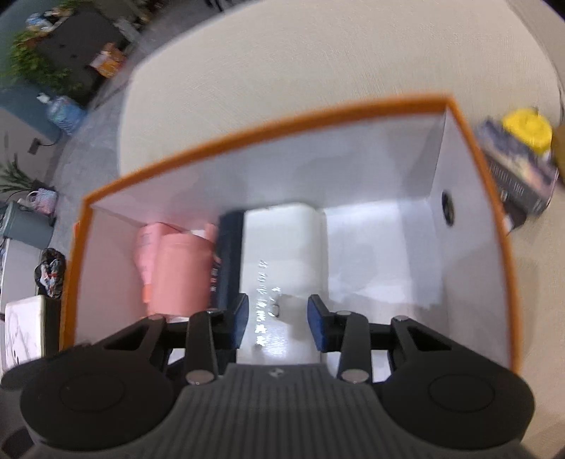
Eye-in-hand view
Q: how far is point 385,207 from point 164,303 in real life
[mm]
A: Roughly 196 mm in a straight line.
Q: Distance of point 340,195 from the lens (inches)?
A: Around 7.6 in.
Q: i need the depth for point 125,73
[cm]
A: I'd say 173.0 cm.
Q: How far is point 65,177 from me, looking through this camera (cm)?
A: It's about 150.1 cm away.
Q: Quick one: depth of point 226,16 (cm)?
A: 25.4 cm from the camera.
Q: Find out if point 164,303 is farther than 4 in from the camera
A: Yep
